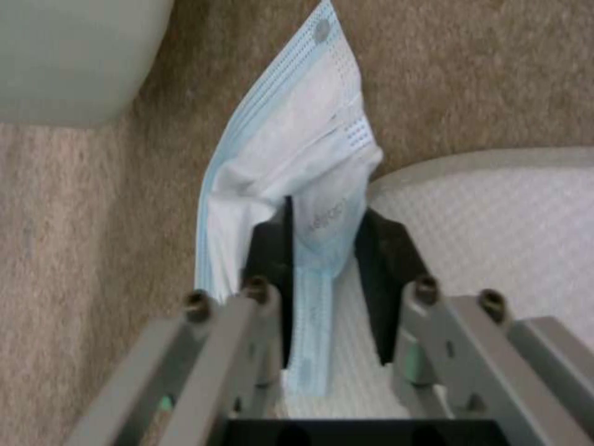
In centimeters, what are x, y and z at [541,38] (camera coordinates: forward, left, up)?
(11.8, -9.6, 5.5)

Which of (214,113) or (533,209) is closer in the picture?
(533,209)

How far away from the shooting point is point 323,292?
133 mm

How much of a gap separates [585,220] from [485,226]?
0.028 meters

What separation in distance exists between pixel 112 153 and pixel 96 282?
8.2cm

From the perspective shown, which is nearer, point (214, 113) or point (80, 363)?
point (214, 113)

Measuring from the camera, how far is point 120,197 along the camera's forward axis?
0.240 metres

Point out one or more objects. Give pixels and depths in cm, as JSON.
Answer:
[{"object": "face mask", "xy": [290, 154], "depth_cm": 14.4}]

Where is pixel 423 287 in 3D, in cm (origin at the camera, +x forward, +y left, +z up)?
(8.0, -3.4, -1.3)

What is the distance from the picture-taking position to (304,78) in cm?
14.8

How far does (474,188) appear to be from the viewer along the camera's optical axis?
0.383ft

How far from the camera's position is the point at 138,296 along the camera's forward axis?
0.220m

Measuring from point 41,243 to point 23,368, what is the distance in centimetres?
9.5

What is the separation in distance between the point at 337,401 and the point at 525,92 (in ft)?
0.411

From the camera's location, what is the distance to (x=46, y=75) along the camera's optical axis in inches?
5.14

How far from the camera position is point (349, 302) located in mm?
134

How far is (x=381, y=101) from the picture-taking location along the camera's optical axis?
5.69 inches

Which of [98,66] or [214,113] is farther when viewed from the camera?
[214,113]
